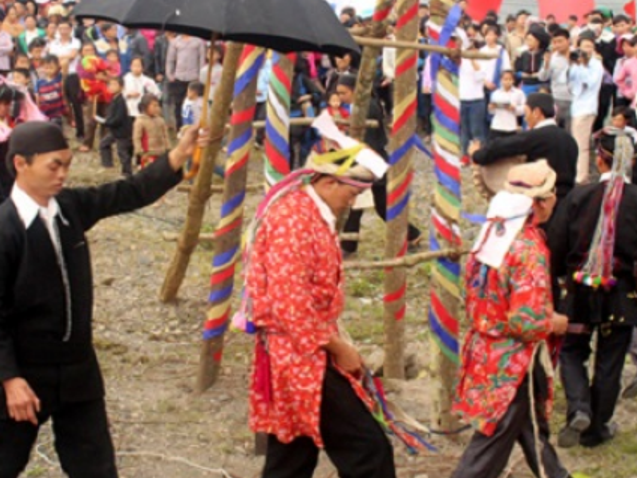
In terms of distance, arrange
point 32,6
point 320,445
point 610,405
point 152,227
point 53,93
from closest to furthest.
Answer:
point 320,445, point 610,405, point 152,227, point 53,93, point 32,6

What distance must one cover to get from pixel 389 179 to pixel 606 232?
144cm

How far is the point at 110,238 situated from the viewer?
35.3 feet

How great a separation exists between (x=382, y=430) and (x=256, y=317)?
80cm

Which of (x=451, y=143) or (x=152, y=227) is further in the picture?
(x=152, y=227)

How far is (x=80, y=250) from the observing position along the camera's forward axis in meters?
4.43

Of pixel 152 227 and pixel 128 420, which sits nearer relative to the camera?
pixel 128 420

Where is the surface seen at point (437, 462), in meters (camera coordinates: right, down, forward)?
(0.69, 1.28, 5.86)

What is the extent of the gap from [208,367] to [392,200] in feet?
5.38

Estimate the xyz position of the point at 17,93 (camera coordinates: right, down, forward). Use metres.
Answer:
(-2.00, -0.96, 6.75)

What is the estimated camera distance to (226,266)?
263 inches

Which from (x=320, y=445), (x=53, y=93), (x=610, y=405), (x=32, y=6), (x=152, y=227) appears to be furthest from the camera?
(x=32, y=6)

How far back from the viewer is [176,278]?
27.3 ft

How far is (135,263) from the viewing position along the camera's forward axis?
9798 millimetres

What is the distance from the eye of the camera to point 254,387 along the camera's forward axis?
4.26m

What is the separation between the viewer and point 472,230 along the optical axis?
11.4 metres

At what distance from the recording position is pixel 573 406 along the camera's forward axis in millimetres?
6107

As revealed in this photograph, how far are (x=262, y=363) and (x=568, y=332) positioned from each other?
2.54 metres

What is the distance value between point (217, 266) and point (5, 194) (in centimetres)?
149

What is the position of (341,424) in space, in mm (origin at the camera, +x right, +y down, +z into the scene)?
(97, 775, 4261)

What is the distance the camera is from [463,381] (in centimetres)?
503

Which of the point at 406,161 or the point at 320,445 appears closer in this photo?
the point at 320,445

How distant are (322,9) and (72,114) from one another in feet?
43.9
